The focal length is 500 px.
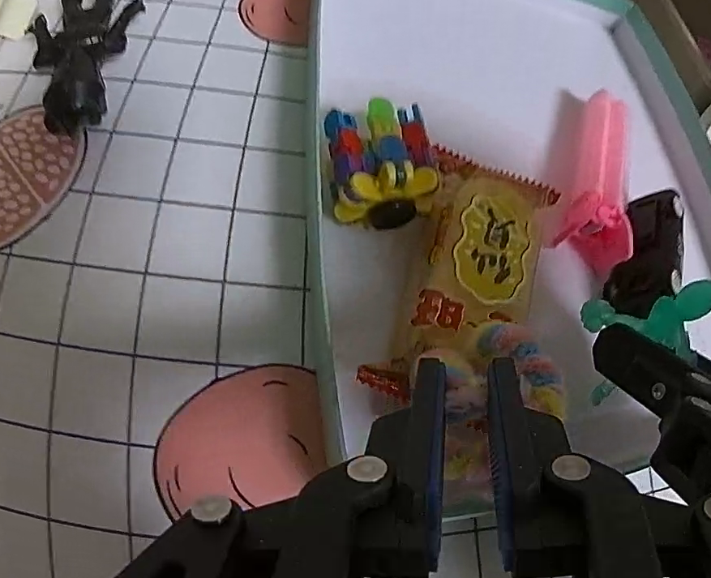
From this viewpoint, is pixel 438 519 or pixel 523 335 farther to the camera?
pixel 523 335

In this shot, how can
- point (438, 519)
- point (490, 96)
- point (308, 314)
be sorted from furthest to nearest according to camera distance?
point (490, 96), point (308, 314), point (438, 519)

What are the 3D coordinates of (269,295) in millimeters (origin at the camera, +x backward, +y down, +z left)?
(-175, 3, 30)

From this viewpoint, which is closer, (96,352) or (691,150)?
(96,352)

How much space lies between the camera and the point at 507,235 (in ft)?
0.563

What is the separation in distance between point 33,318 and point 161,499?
74 millimetres

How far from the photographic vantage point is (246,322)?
6.67 inches

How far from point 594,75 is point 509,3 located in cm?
7.4

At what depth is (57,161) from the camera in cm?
17.1

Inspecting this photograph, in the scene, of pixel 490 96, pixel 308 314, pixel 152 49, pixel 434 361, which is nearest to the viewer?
pixel 434 361

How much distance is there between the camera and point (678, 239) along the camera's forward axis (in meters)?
0.186

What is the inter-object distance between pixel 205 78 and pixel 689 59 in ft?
1.283

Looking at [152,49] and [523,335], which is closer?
[523,335]

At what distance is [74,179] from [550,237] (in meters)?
0.200

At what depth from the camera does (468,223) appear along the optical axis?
0.170 m

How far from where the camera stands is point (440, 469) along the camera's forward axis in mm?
83

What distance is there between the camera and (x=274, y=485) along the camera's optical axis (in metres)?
0.151

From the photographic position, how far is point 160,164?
18.3 cm

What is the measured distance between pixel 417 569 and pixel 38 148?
20.0 cm

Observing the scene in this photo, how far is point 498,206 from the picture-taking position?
0.175 m

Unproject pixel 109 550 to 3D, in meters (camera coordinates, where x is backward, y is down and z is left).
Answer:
(-0.129, 0.082, 0.082)

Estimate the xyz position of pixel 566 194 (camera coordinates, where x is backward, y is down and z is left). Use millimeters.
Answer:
(-221, -45, -100)

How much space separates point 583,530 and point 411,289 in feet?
0.374
